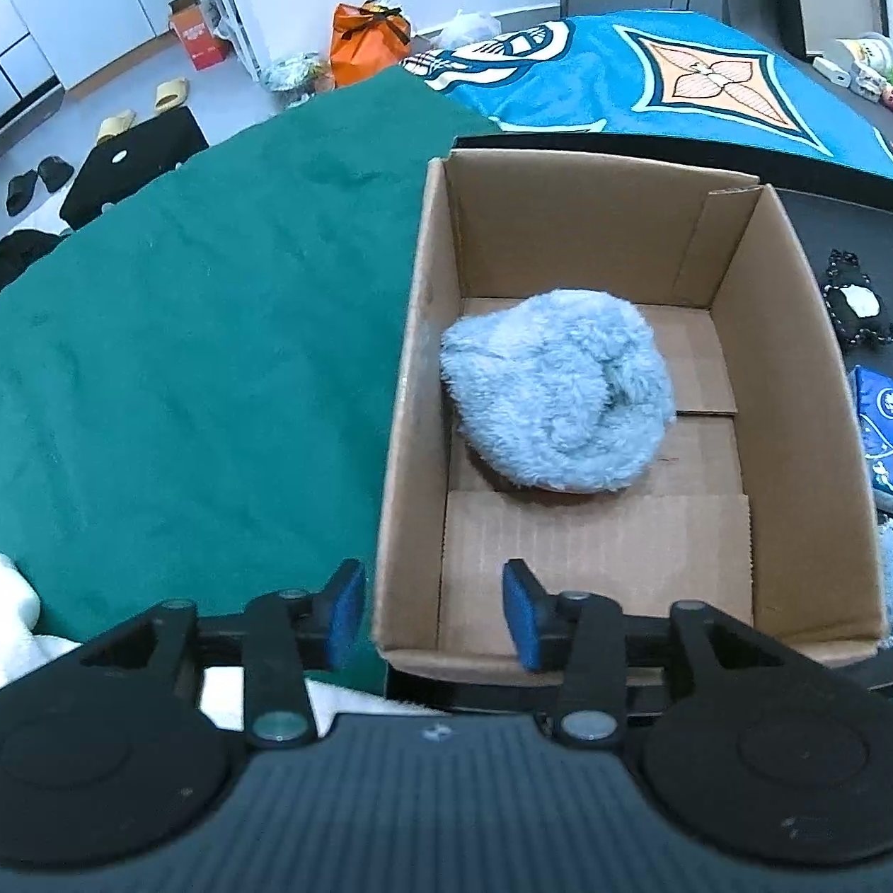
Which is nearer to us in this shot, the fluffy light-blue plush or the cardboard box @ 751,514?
the fluffy light-blue plush

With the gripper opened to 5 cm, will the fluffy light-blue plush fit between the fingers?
no

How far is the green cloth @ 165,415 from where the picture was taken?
29.1 cm

